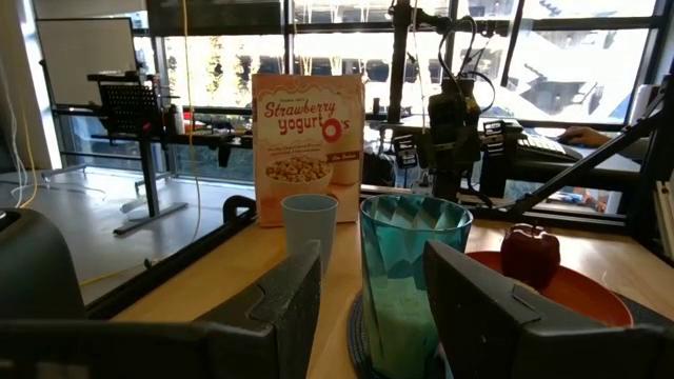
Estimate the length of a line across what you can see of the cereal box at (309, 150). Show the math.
Real size ≈ 19.8 cm
Edges: (254, 150), (361, 150)
Apparent size = 361 - 254 = 107 px
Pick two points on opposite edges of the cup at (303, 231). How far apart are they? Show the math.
Real size ≈ 6.3 cm
Edges: (286, 230), (333, 235)
Apparent size = sqrt((333 - 286)^2 + (235 - 230)^2) = 47 px
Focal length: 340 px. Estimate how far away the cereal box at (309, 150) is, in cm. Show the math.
Depth = focal length * real size / apparent size = 340 * 19.8 / 107 = 62.9 cm
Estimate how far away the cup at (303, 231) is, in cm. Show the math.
Depth = focal length * real size / apparent size = 340 * 6.3 / 47 = 45.6 cm
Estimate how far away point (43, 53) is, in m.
3.526
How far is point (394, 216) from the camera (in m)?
0.299
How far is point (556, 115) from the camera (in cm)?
320.4
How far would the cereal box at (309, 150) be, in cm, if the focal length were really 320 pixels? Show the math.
Depth = focal length * real size / apparent size = 320 * 19.8 / 107 = 59.2 cm
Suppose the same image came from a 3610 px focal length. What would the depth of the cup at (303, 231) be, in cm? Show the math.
Depth = focal length * real size / apparent size = 3610 * 6.3 / 47 = 483.9 cm
